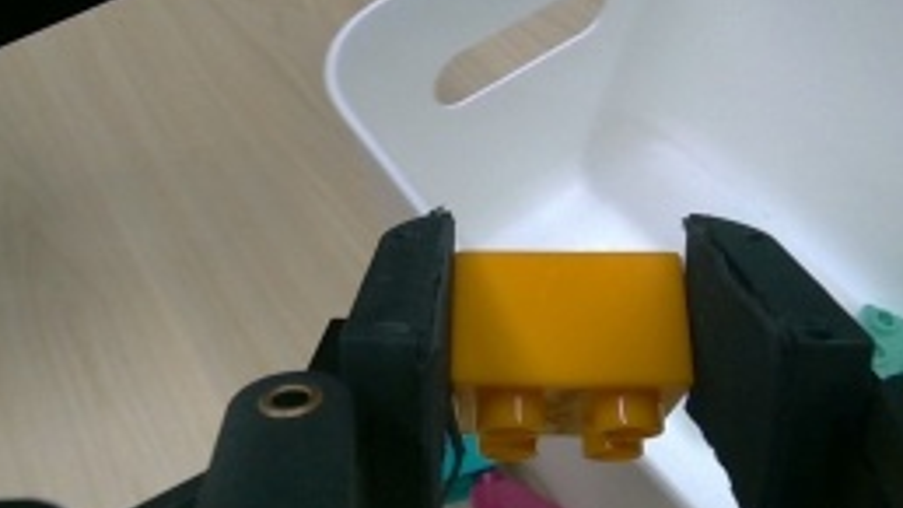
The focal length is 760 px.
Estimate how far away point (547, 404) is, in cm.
9.3
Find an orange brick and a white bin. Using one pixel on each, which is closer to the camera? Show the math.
Orange brick: pixel (568, 327), depth ≈ 9.3 cm
White bin: pixel (463, 29), depth ≈ 26.8 cm
Compare the depths: 9.3 < 26.8
Closer to the camera: orange brick
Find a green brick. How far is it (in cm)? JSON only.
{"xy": [897, 338], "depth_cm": 29.7}
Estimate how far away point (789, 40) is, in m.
0.30
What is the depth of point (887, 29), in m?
0.26
